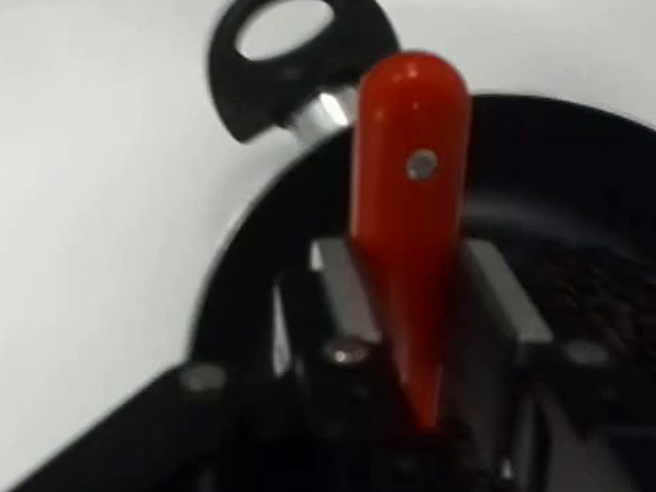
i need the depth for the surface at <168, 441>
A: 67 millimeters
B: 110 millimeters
B
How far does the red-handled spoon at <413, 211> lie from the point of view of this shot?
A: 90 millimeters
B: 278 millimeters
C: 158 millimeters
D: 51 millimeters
C
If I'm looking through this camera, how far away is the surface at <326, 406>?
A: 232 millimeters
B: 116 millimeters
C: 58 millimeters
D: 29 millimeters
B
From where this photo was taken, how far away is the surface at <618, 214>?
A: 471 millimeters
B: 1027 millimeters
A
